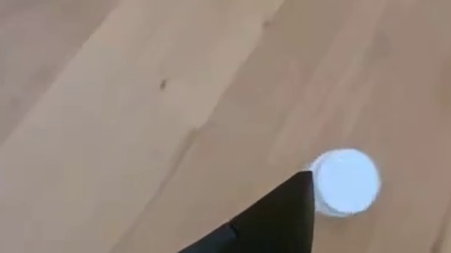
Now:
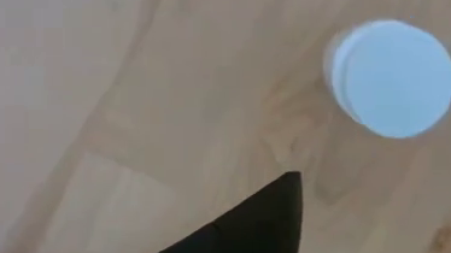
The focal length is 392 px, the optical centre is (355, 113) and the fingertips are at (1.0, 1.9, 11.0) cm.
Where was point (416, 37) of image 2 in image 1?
[355, 152]
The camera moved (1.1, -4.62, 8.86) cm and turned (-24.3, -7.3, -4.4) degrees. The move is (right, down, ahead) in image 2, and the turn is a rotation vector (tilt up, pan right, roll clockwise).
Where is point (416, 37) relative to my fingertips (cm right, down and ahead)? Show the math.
Match in image 1: (355, 152)
Lens distortion: small
Corrected for the turn = (355, 152) rotated by (24.3, 7.3, 4.4) degrees = (411, -18)
Disparity in y = -18 − 37 = -55 px
Pixels from centre = -18 − 113 = -131 px
Depth = (focal length × move down − pixels from centre × move ahead) / disparity = (392 × (-4.62) − (-131) × 8.86) / (-55) = (-1811.04 − (-1160.66)) / (-55) = -650.38 / (-55) = 11.8 cm
Right of the camera = (x − centre x) × depth / focal length = (416 − 355) × 11.8 / 392 = 1.8 cm
Down from the camera = (y − centre y) × depth / focal length = (37 − 113) × 11.8 / 392 = -2.3 cm
Offset = (right, down, depth) − fingertips = (1.8, -2.3, 11.8) − (1.0, 1.9, 11.0) = (0.8, -4.2, 0.8) cm
Between the fingers? no
